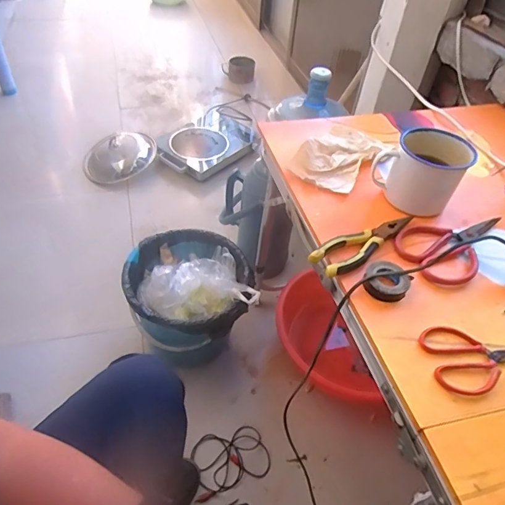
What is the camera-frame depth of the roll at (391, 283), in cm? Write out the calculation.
Edge pixels: (363, 284), (411, 284)
Actual size across the line of sight ≈ 6.3 cm
Apparent size = 411 - 363 = 48 px
Focal length ≈ 410 px
Depth = focal length · actual size / apparent size = 410 · 6.3 / 48 = 53.8 cm
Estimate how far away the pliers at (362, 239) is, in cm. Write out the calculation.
Edge pixels: (316, 263), (406, 216)
Actual size across the line of sight ≈ 14.4 cm
Apparent size = √((406 - 316)² + (263 - 216)²) = 102 px
Depth = focal length · actual size / apparent size = 410 · 14.4 / 102 = 57.9 cm
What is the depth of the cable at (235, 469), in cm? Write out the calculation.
Edge pixels: (194, 500), (271, 467)
Actual size across the line of sight ≈ 18.4 cm
Apparent size = √((271 - 194)² + (500 - 467)²) = 84 px
Depth = focal length · actual size / apparent size = 410 · 18.4 / 84 = 89.8 cm
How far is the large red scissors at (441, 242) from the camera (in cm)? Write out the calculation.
Edge pixels: (395, 236), (495, 225)
Actual size across the line of sight ≈ 14.5 cm
Apparent size = √((495 - 395)² + (236 - 225)²) = 101 px
Depth = focal length · actual size / apparent size = 410 · 14.5 / 101 = 58.9 cm
